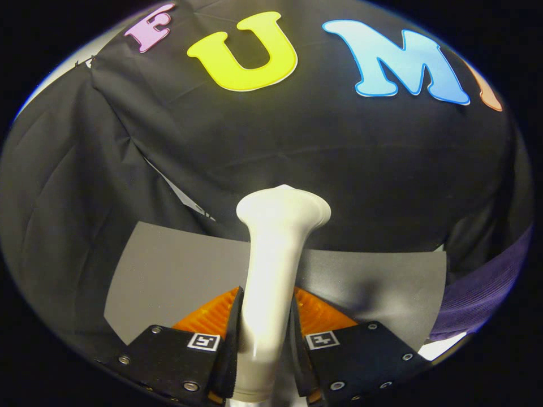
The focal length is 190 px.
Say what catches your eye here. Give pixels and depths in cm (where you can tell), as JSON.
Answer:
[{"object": "black cloth wall", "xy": [291, 152], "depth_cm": 58.6}, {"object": "cream-white garment steamer", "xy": [272, 265]}, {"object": "purple garment", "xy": [483, 288]}, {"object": "grey mat", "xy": [166, 277], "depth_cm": 23.4}]

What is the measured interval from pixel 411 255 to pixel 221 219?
908 millimetres

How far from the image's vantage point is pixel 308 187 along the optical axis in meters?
0.654

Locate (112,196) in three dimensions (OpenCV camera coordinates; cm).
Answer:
(-68.7, -4.5, 58.8)

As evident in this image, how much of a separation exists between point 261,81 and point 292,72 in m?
0.094

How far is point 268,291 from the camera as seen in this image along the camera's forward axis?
0.381 ft

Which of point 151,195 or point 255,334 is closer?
point 255,334

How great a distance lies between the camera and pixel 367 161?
0.509 meters

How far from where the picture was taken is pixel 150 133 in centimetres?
61.0

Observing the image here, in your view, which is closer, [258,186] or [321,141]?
[321,141]

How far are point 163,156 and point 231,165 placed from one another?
1.086ft

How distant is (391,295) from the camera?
0.126 metres

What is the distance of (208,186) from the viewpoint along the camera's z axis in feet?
2.641

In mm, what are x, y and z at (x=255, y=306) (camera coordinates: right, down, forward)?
(-10, 80, 108)

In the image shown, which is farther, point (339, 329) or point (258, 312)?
point (258, 312)

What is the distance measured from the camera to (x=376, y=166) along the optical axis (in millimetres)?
510

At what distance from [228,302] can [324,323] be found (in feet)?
0.229

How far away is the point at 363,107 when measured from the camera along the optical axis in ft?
1.279
